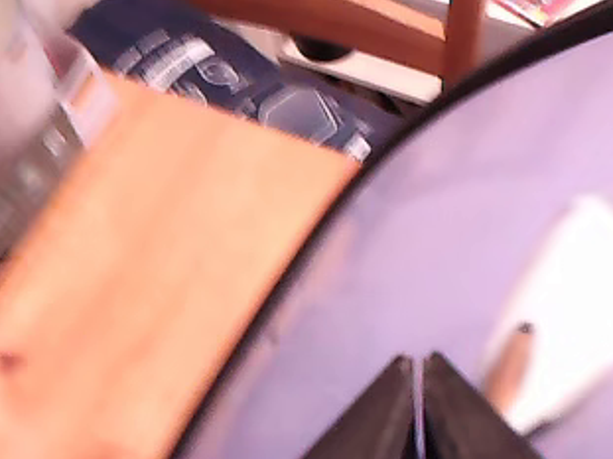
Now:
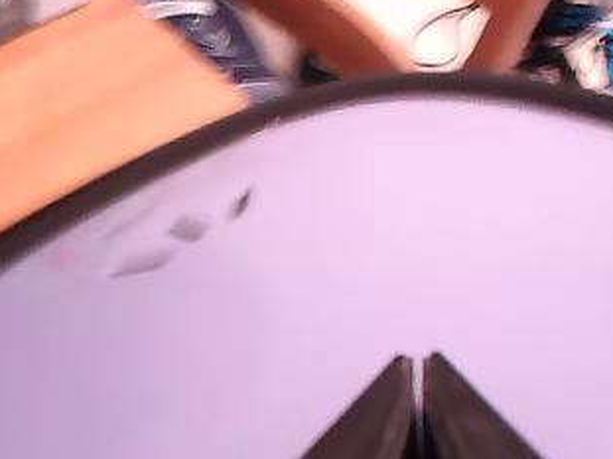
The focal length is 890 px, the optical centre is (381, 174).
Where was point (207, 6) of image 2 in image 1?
[204, 47]
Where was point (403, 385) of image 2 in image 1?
on the gripper
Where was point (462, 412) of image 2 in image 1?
on the gripper
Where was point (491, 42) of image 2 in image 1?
out of view
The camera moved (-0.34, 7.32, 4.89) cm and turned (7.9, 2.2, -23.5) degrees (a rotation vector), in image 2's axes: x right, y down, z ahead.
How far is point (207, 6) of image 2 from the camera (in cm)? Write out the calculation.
Same point in image 1: (204, 47)
Lens distortion: small
Corrected for the turn = (204, 47) rotated by (-7.9, -2.2, 23.5) degrees = (212, 101)
Parallax in y = 101 - 6 = 95 px
Pixels from centre = 101 - 174 = -73 px
Depth = (focal length * move down - pixels from centre * move ahead) / parallax = (890 * 7.32 - (-73) * 4.89) / 95 = (6514.8 - (-356.97)) / 95 = 6871.77 / 95 = 72.3 cm
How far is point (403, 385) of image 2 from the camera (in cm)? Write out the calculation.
Same point in image 1: it moves with the camera, so can't triangulate
Estimated depth ~ 11.8 cm
